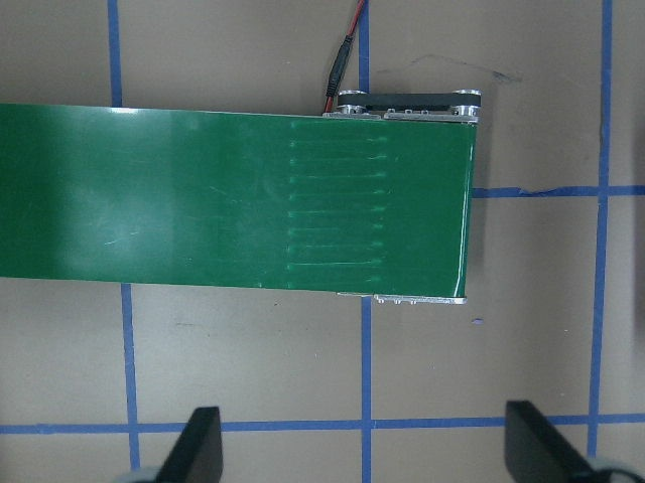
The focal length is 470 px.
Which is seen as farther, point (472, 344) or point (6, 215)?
point (472, 344)

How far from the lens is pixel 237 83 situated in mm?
453

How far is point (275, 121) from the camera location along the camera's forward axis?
0.393 meters

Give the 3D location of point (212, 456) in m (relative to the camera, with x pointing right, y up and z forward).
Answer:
(-0.033, -0.063, 0.133)

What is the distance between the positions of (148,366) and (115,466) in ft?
0.384

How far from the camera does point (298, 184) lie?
400 mm

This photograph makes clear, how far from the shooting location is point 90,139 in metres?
0.397

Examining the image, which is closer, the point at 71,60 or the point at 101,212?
the point at 101,212

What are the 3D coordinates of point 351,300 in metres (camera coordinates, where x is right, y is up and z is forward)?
(0.023, -0.063, 0.475)

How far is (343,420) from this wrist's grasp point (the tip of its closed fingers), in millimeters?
354

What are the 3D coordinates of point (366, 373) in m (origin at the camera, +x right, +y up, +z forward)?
(0.039, -0.141, 0.484)

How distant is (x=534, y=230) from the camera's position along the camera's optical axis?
470 mm

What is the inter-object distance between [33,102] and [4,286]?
188mm

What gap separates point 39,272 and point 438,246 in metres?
0.350

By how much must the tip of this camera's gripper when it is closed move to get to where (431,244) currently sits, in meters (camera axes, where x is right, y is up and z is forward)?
(0.079, 0.055, 0.244)

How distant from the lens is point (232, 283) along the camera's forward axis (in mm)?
410

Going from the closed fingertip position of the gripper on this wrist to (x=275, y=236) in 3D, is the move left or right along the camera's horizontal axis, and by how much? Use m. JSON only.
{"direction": "left", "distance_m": 0.057}

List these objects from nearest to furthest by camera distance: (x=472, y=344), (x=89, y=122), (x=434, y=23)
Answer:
(x=89, y=122) → (x=434, y=23) → (x=472, y=344)

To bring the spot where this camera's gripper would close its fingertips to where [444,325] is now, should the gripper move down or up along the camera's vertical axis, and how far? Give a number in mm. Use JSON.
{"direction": "down", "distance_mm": 30}

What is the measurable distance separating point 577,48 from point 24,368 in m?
0.644

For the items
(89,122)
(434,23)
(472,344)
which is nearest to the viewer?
(89,122)

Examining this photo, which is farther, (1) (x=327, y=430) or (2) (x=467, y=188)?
(1) (x=327, y=430)

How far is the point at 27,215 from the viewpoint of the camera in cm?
40.3

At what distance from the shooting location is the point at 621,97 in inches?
18.01

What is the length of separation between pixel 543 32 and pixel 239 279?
37.4 centimetres

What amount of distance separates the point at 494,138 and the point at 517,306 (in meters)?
0.173

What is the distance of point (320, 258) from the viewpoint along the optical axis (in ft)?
1.335
